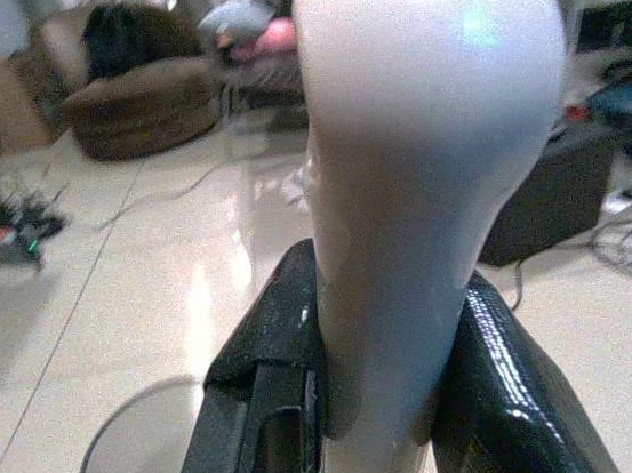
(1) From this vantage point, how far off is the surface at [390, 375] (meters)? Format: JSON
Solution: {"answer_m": 0.064}
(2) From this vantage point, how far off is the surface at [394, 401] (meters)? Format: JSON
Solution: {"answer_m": 0.067}
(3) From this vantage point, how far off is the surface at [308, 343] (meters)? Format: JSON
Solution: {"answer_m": 0.062}
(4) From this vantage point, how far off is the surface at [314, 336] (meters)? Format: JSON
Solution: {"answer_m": 0.064}
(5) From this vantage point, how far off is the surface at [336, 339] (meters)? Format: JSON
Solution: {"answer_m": 0.064}
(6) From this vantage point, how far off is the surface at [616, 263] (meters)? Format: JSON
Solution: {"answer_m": 1.138}
